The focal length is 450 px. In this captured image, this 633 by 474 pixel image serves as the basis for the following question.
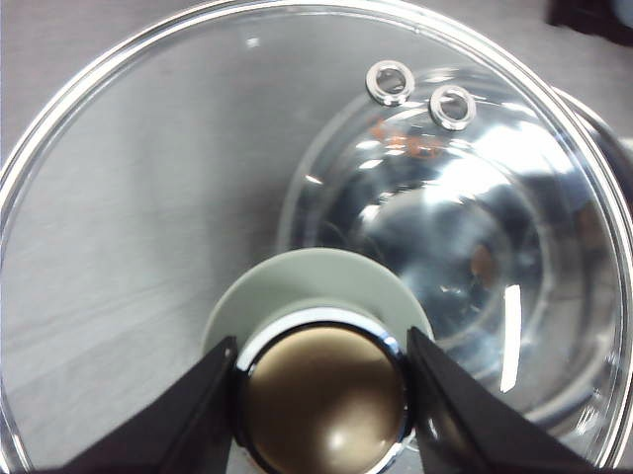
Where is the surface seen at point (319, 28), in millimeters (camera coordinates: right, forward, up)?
(-9, 436, 202)

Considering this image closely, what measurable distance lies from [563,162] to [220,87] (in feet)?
1.084

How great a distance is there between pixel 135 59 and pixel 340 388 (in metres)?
0.129

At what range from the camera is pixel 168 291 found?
0.390 metres

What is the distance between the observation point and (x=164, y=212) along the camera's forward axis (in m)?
0.399

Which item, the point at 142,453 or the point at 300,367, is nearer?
the point at 142,453

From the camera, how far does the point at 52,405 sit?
1.215ft

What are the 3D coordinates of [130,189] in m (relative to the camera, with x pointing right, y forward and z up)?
(-0.176, 0.400, 0.042)

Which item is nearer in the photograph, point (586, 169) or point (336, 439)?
point (336, 439)

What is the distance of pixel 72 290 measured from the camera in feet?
1.260

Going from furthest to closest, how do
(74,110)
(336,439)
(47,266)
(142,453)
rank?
1. (47,266)
2. (74,110)
3. (336,439)
4. (142,453)

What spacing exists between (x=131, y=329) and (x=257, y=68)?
262 mm

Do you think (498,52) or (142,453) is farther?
(498,52)

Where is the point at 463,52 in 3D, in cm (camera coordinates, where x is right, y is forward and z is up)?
(5.0, 16.7, 6.8)

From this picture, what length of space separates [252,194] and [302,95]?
4.17 inches

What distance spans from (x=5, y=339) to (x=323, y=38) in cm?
38.8

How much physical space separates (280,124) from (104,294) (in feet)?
0.706

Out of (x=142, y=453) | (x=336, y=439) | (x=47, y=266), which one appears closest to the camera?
(x=142, y=453)

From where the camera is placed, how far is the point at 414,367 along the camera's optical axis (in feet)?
0.311

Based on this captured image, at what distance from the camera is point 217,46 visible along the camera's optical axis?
425 mm

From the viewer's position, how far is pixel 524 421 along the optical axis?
0.226 ft

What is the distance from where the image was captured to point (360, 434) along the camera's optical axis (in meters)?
0.076

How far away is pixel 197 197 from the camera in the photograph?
40.4 cm
